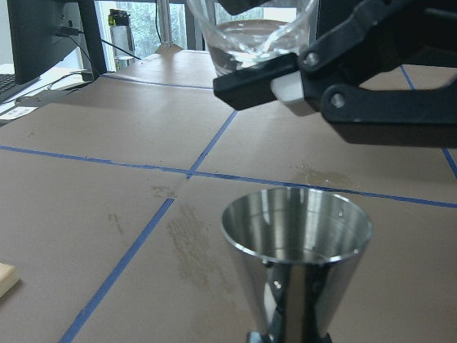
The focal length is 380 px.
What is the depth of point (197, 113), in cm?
78.4
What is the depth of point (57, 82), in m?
1.247
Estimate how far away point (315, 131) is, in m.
0.716
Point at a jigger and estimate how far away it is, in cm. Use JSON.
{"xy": [298, 241], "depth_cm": 24.0}
